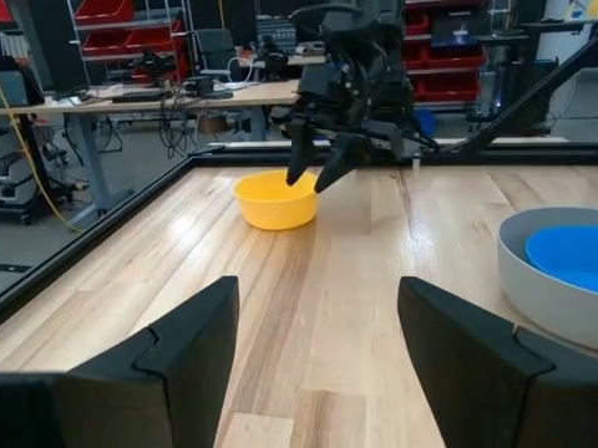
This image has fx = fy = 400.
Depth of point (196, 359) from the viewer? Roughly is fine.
7 cm
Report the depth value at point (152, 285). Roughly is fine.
43 cm
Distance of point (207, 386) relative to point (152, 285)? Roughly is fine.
38 cm
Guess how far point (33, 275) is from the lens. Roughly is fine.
43 cm
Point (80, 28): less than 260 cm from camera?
nope
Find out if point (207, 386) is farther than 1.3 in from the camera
yep
